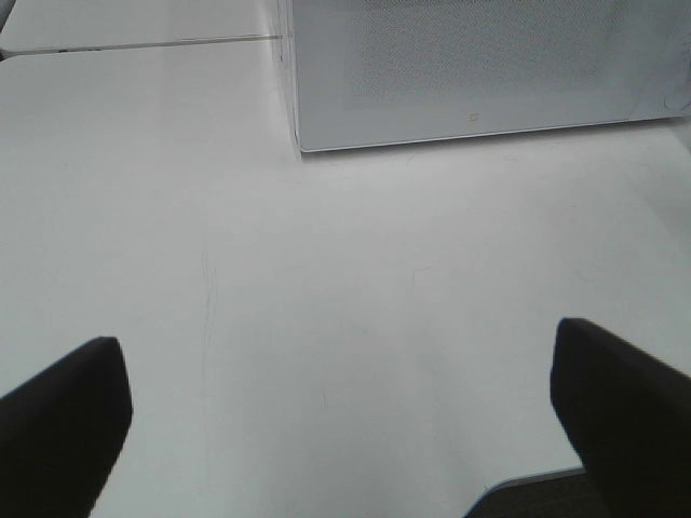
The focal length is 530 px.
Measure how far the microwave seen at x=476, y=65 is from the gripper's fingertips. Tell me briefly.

Straight-line range from the fingertips to the microwave seen at x=476, y=65: 41.9 cm.

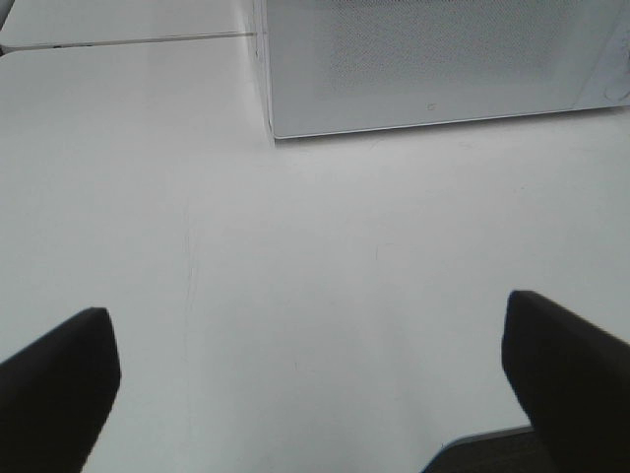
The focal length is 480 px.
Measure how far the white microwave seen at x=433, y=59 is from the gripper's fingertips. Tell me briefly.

Straight-line range from the fingertips to the white microwave seen at x=433, y=59: 42.0 cm.

